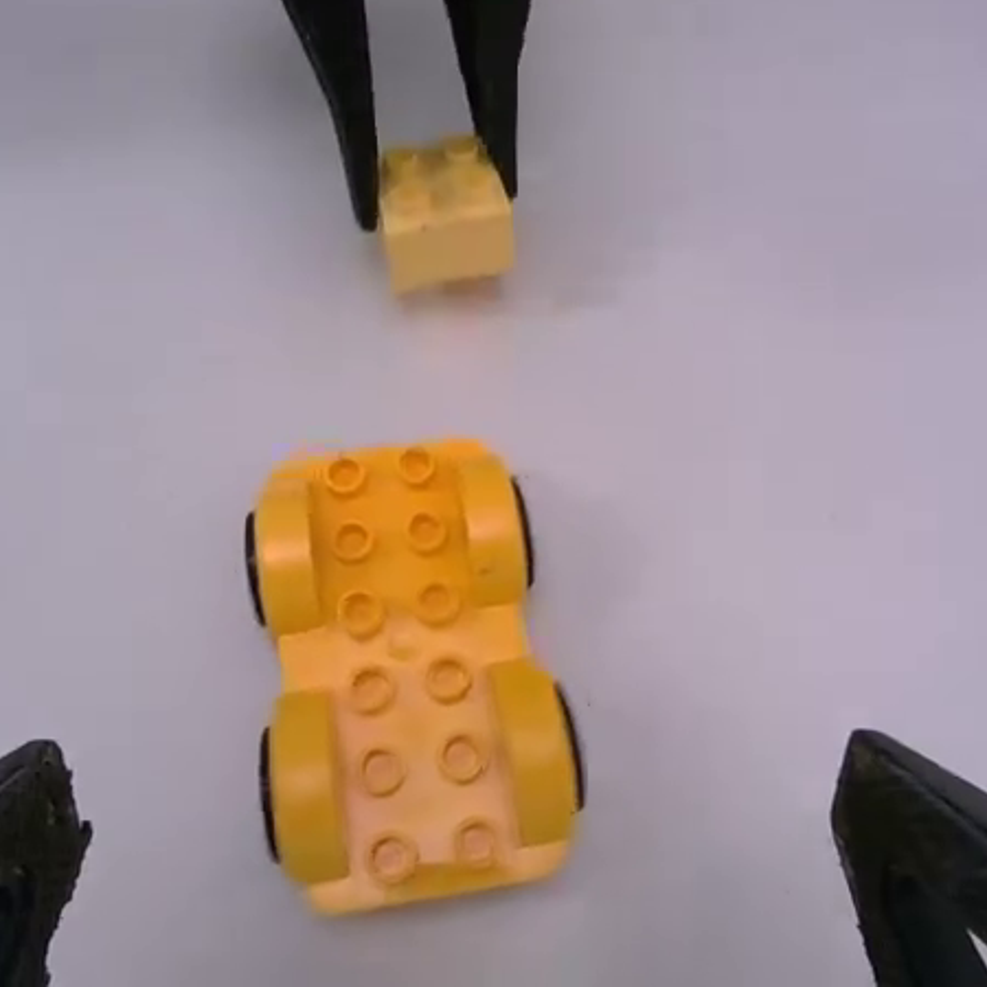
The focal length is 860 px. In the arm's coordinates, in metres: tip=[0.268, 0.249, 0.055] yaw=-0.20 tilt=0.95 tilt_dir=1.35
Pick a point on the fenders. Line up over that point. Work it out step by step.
Fenders: at (308, 788)
Where the gripper would land: (448, 846)
Offset right in the image ≈ -0.025 m
Offset up in the image ≈ 0.008 m
Image right, in the arm's axes = (cos(yaw), sin(yaw)) = (cos(-0.20), sin(-0.20)) = (0.980, -0.199)
Image up, in the arm's axes = (-sin(yaw), cos(yaw)) = (0.199, 0.980)
Move = offset right × image right + offset up × image up = -0.025 × (0.980, -0.199) + 0.008 × (0.199, 0.980) = (-0.023, 0.013) m
Goal = tip + move = (0.268, 0.249) + (-0.023, 0.013) = (0.245, 0.262) m
Distance to move = √((-0.023)² + 0.013²) = 0.026 m
Lined up to begin with (within 0.02 m)? 0.026 ≥ 0.02, so no
